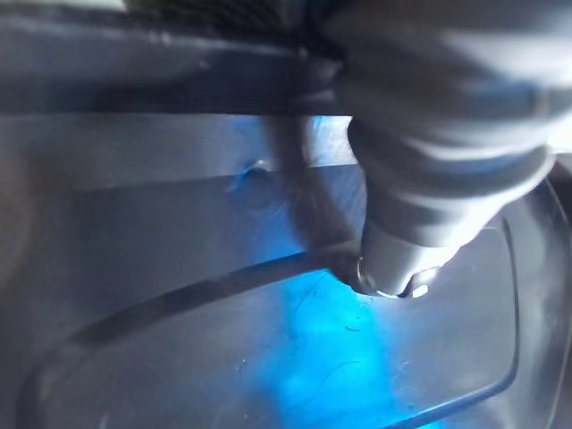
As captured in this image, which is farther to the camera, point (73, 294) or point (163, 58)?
point (73, 294)

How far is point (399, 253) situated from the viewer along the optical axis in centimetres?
7.9

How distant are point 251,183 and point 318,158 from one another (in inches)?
1.24

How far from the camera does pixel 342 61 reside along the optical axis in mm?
72

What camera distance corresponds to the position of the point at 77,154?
117mm

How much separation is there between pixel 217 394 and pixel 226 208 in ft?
0.25

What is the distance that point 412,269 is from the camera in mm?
80

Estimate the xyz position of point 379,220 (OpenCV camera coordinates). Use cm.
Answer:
(2.5, -0.1, 7.8)

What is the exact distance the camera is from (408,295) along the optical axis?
10.9 cm

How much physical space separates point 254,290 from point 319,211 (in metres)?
0.04

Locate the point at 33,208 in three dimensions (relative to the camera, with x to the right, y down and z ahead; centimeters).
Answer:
(-10.5, -0.5, 10.9)

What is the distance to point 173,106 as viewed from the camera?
10.4 cm

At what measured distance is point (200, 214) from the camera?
0.372 ft

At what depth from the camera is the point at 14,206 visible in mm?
106

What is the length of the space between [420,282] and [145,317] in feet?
0.34

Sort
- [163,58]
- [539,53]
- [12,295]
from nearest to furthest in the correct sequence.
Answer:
[539,53]
[163,58]
[12,295]

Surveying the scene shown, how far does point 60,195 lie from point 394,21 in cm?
14.0

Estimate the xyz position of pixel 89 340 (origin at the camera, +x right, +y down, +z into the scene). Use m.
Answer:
(-0.074, 0.043, 0.099)

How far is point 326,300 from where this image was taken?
127mm

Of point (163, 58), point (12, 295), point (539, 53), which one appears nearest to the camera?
point (539, 53)

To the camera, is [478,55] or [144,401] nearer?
[478,55]

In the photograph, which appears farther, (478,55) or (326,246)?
(326,246)

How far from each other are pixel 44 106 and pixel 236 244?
0.10m
